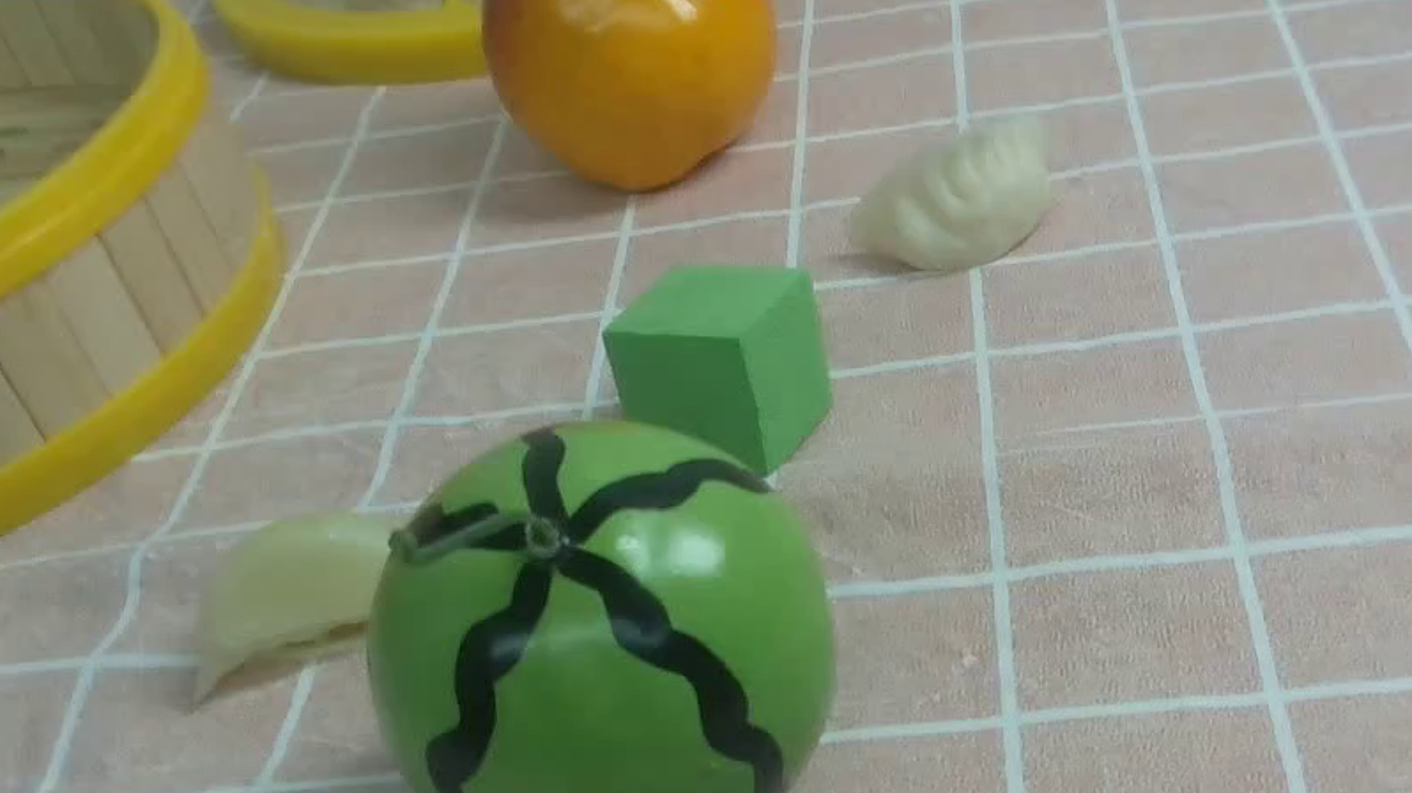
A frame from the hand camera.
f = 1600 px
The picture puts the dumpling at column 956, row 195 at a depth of 0.40m.
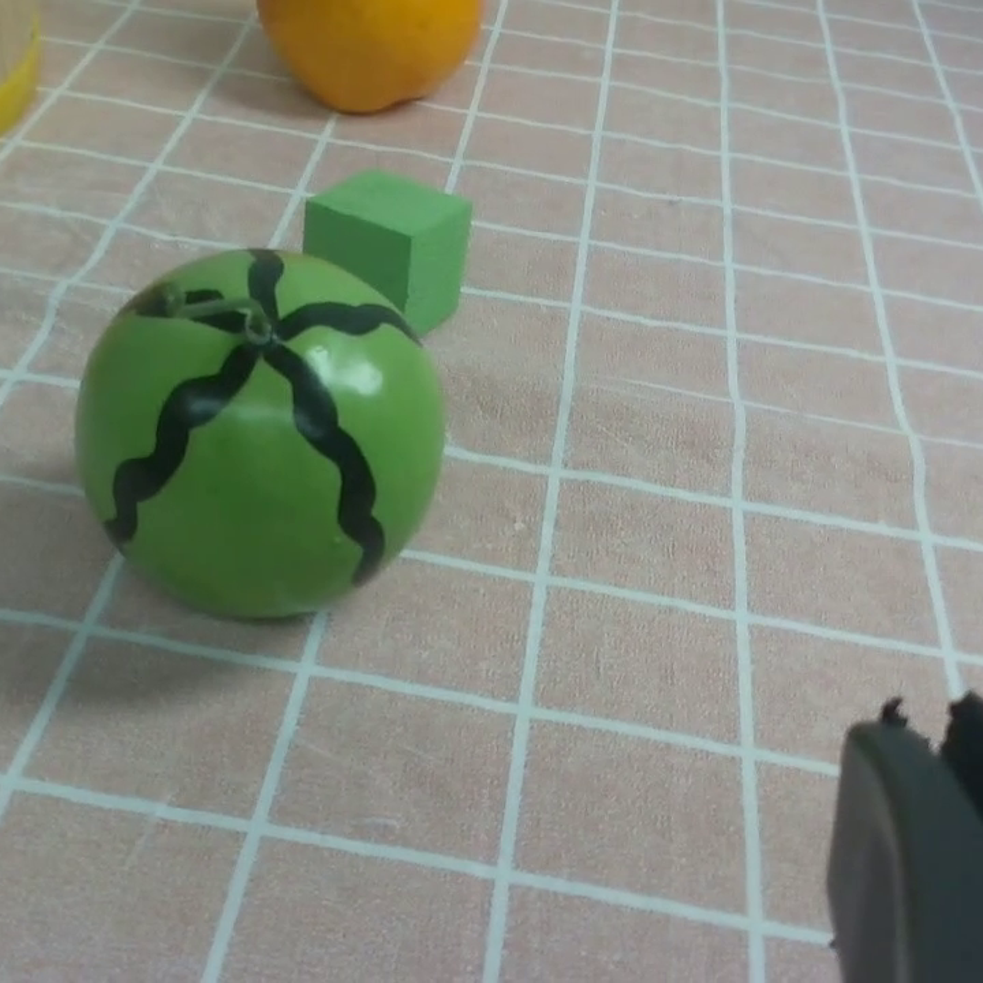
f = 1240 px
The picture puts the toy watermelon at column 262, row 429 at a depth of 0.23m.
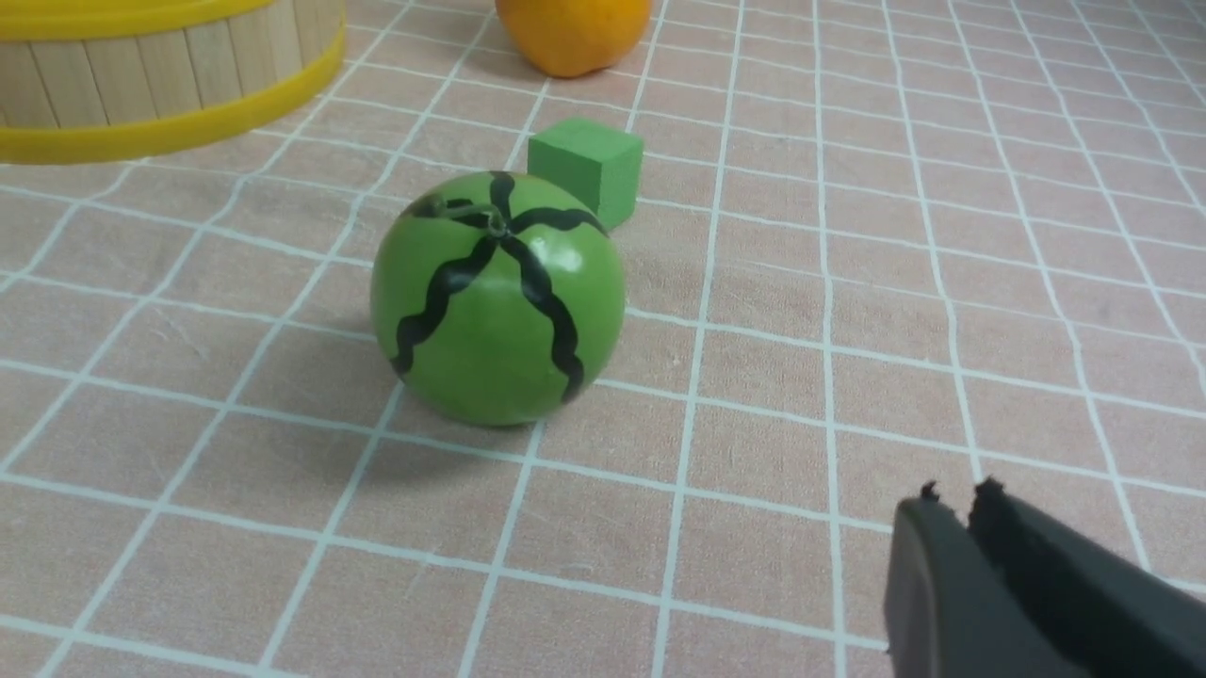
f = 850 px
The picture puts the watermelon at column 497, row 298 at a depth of 0.23m.
